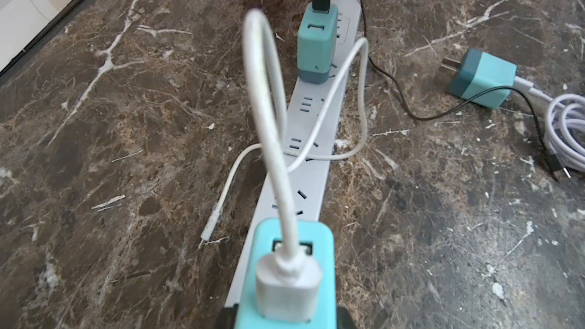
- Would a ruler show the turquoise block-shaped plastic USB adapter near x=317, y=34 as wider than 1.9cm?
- yes
